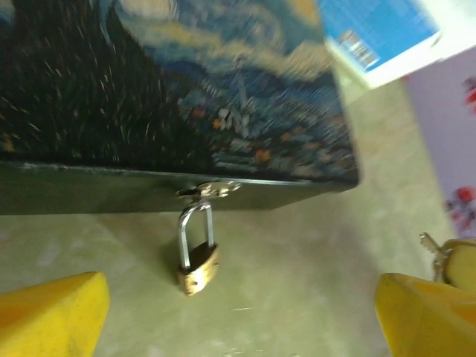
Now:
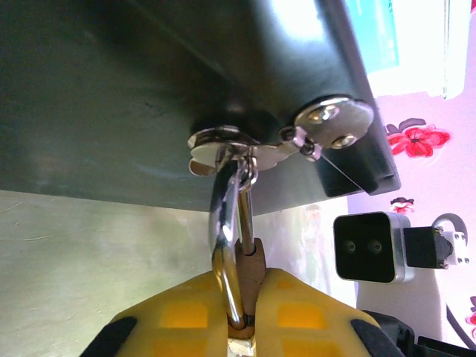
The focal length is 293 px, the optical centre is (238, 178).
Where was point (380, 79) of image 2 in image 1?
[422, 50]
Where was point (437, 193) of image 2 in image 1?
out of view
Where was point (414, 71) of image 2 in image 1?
[456, 32]
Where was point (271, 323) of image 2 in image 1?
moved
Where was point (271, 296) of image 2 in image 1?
moved
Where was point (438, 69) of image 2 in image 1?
out of view
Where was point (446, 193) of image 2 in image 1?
out of view
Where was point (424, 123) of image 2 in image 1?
out of view
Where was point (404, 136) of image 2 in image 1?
out of view
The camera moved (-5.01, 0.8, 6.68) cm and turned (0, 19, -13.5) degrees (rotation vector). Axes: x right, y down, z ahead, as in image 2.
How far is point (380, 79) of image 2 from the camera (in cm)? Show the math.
Same point in image 1: (422, 50)
Lens distortion: small
Without the rotation = (422, 50) rotated by (0, -19, 13.5) degrees = (327, 98)
Disparity in x = 327 - 380 = -53 px
Pixels from centre = 327 - 238 = 89 px
Depth = (focal length * move right - pixels from centre * move ahead) / disparity = (293 * (-5.01) - 89 * 6.68) / (-53) = (-1467.93 - 594.52) / (-53) = -2062.45 / (-53) = 38.9 cm
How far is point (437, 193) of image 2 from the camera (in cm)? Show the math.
Same point in image 1: out of view, so can't triangulate
Depth ~ 56.9 cm
